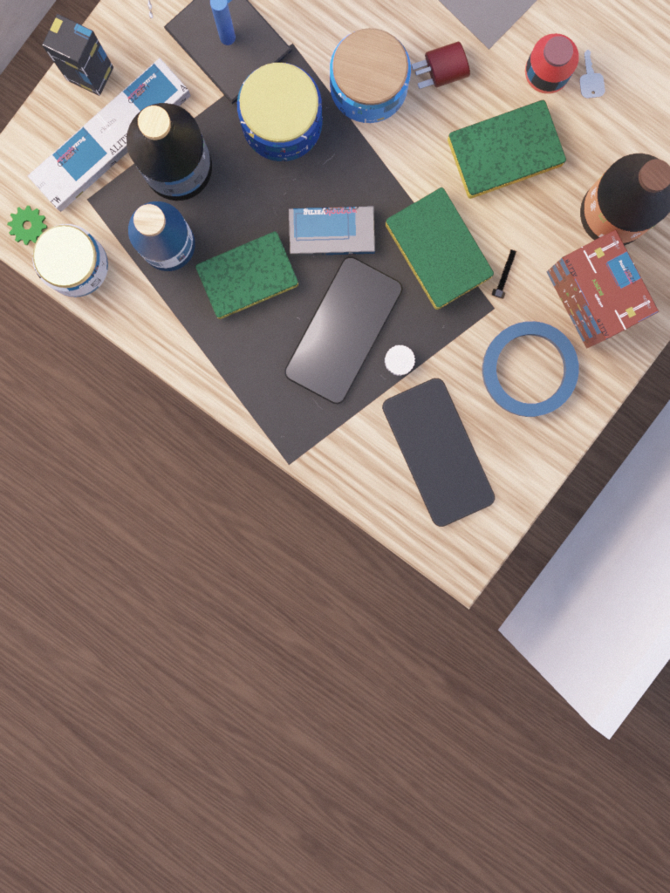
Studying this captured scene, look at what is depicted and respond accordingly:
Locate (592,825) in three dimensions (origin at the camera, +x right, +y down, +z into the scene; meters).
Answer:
(0.359, 0.528, 2.884)

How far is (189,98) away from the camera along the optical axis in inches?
89.91

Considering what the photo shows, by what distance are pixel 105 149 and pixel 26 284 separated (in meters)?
0.677

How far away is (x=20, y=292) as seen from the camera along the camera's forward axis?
2.890m

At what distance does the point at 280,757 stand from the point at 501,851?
0.334 meters

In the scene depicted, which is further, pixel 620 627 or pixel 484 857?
pixel 484 857

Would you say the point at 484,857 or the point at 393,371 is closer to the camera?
the point at 393,371

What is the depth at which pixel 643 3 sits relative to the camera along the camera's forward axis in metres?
2.284

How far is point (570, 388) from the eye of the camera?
7.404 feet

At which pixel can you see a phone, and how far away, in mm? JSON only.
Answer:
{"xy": [343, 330], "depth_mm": 2273}

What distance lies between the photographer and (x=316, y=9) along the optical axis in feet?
7.494

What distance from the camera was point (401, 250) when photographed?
226.3 centimetres

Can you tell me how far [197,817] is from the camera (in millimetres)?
2884

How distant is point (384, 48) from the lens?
2.170 metres

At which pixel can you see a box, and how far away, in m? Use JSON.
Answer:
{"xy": [601, 289], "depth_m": 2.117}

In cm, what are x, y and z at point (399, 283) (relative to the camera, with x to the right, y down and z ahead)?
(7.1, -17.9, 227.4)

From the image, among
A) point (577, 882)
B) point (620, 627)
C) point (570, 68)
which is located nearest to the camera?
point (620, 627)

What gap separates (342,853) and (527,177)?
1.078 m

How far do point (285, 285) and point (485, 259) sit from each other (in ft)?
0.717
